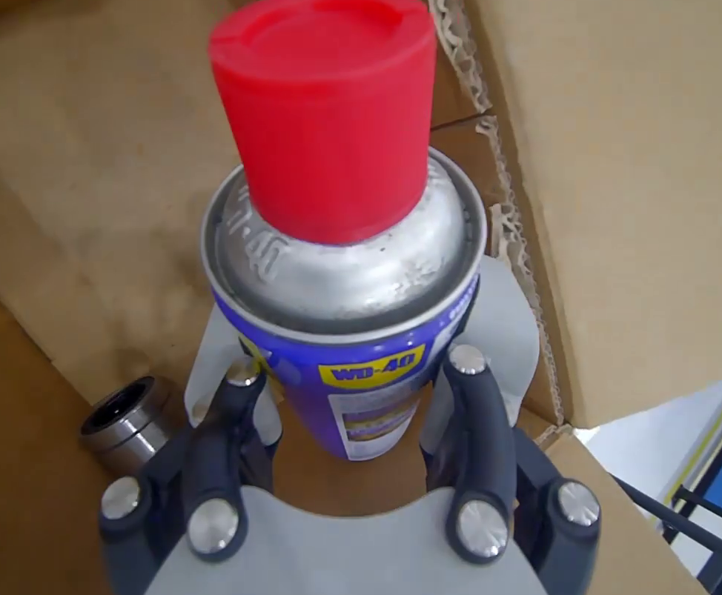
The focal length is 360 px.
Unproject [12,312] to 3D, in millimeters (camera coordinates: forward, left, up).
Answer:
(196, 203, -9)

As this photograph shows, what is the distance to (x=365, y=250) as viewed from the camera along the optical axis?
0.07 m

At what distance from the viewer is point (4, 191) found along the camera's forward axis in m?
0.18

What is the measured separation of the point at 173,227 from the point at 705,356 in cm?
29.0

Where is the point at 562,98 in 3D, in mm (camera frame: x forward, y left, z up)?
(108, -64, 64)

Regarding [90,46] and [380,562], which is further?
[90,46]

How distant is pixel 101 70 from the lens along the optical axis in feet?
0.60

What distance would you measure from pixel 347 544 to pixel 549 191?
120 millimetres

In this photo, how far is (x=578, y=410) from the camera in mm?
163

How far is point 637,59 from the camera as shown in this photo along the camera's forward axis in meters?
0.10

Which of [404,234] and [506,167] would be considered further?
[506,167]

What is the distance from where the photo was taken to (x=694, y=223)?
0.12 m

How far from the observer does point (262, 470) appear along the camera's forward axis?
8.9 cm

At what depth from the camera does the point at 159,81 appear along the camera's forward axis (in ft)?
0.64

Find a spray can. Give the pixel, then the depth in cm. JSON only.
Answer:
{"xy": [345, 291], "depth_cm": 6.9}

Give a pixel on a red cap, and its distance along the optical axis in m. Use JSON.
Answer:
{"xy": [325, 127], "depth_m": 0.050}

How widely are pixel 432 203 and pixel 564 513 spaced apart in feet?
0.22

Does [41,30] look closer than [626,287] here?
No

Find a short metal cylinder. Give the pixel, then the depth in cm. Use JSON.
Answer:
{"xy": [121, 416], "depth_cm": 19.0}

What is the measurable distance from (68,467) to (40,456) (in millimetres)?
18
